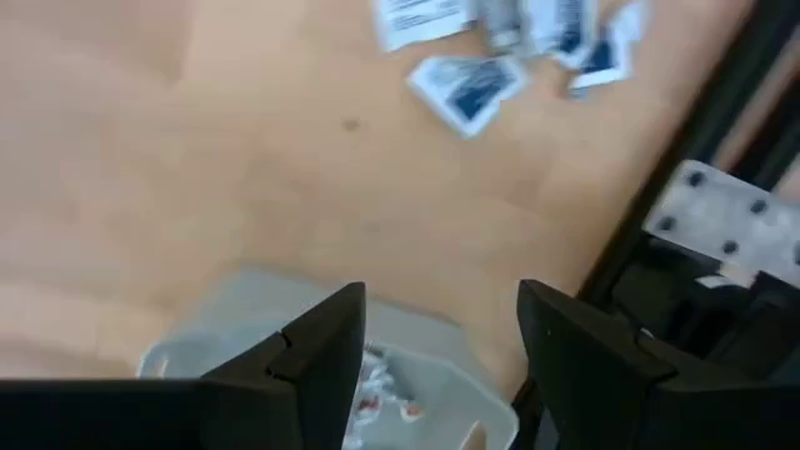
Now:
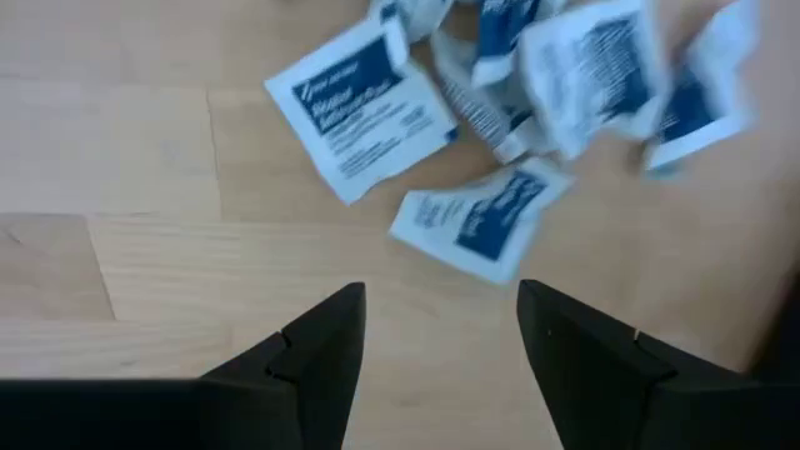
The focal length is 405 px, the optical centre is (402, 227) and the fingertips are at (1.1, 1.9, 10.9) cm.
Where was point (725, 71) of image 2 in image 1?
[623, 42]
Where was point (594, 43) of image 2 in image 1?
out of view
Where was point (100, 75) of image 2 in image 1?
out of view
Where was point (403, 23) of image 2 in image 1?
out of view
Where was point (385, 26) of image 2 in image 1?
out of view
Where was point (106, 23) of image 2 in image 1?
out of view
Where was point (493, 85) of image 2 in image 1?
out of view
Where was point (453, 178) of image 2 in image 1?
[460, 55]
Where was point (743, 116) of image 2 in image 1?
[627, 72]
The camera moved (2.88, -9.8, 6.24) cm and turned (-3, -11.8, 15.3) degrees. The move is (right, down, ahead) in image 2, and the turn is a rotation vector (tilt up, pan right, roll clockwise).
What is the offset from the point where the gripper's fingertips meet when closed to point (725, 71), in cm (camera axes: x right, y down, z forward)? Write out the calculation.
In image 1: (623, 42)
Lens distortion: small
Corrected for the turn = (623, 42) rotated by (3, 11.8, -15.3) degrees = (681, -86)
Disparity in y = -86 - 71 = -157 px
Pixels from centre = -86 - 227 = -313 px
Depth = (focal length * move down - pixels from centre * move ahead) / disparity = (405 * (-9.8) - (-313) * 6.24) / (-157) = (-3969 - (-1953.12)) / (-157) = -2015.88 / (-157) = 12.8 cm
Right of the camera = (x - centre x) * depth / focal length = (725 - 402) * 12.8 / 405 = 10.2 cm
Down from the camera = (y - centre y) * depth / focal length = (71 - 227) * 12.8 / 405 = -4.9 cm
From the fingertips = (right, down, depth) - fingertips = (10.2, -4.9, 12.8) - (1.1, 1.9, 10.9) = (9.1, -6.8, 1.9) cm
Between the fingers? no
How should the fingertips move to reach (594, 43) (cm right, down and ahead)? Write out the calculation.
In image 1: out of view, so can't triangulate
Depth by eye ~ 12.1 cm
Right of the camera = (x - centre x) * depth / focal length = (594 - 402) * 12.1 / 405 = 5.7 cm
Down from the camera = (y - centre y) * depth / focal length = (43 - 227) * 12.1 / 405 = -5.5 cm
From the fingertips = (right, down, depth) - fingertips = (5.7, -5.5, 12.1) - (1.1, 1.9, 10.9) = (4.6, -7.4, 1.2) cm
Between the fingers? no
